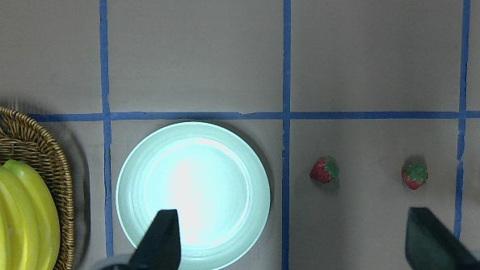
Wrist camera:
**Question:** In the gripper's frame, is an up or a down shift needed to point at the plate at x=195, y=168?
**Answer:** Down.

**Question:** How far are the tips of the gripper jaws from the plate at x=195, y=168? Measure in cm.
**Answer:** Approximately 35.7 cm.

